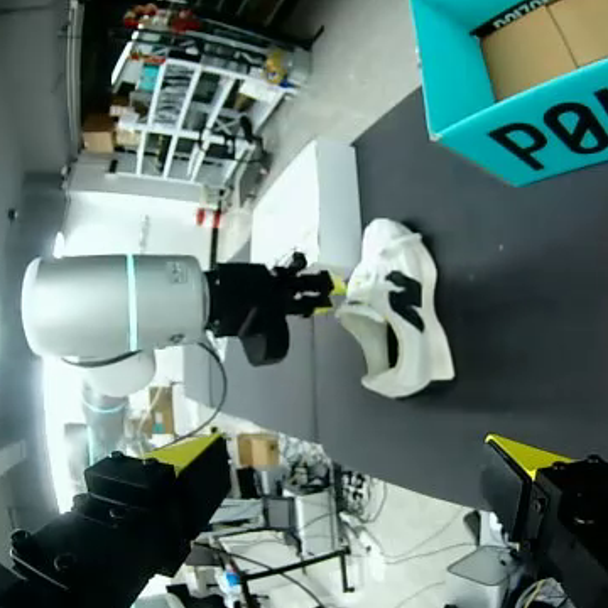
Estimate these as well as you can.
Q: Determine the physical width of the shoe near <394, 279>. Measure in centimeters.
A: 14.0
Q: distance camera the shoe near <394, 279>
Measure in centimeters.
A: 50.2
